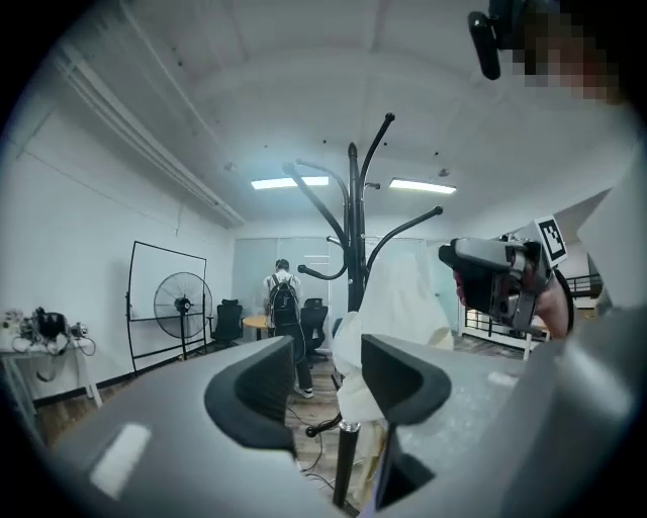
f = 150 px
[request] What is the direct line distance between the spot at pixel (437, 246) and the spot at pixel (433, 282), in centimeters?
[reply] About 82.1cm.
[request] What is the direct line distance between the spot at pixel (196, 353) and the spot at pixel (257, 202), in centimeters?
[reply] About 327.0cm.
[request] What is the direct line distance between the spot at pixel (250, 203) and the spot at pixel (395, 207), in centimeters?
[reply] About 331.1cm.
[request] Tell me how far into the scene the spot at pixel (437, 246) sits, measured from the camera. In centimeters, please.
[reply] The depth is 292.3cm.
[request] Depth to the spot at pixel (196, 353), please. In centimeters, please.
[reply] Around 191.9cm.
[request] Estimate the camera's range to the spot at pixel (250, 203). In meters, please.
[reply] About 3.207m from the camera.
